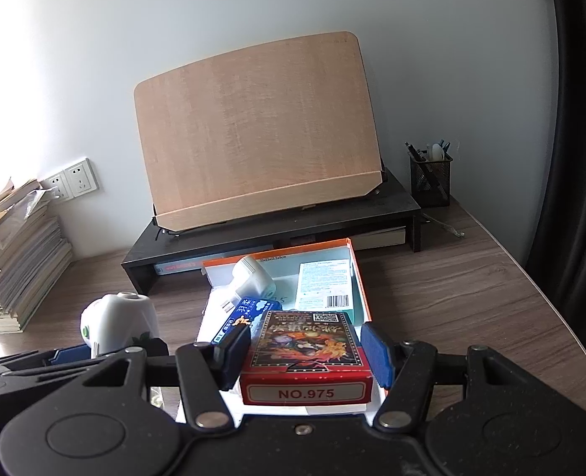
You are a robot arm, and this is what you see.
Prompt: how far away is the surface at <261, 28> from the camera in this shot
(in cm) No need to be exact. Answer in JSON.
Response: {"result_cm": 48}

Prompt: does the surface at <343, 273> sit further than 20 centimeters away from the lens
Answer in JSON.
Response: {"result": true}

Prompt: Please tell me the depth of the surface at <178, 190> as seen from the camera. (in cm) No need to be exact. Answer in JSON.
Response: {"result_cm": 50}

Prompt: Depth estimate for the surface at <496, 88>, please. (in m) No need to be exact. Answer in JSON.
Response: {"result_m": 0.52}

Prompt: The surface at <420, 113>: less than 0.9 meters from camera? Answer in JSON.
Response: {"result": true}

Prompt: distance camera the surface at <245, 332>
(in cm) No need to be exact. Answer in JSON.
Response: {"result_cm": 12}

